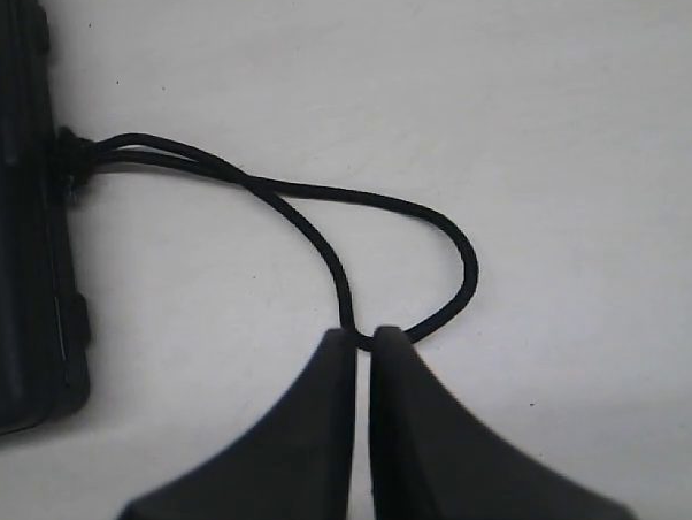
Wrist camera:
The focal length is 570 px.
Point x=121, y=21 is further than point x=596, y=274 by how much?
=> approximately 51 mm
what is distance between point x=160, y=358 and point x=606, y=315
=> approximately 232 mm
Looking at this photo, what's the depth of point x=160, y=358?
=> approximately 302 mm
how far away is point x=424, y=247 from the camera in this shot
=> approximately 305 mm
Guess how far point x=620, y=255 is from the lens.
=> approximately 298 mm
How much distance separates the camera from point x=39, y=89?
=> approximately 305 mm
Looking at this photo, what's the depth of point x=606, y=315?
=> approximately 292 mm
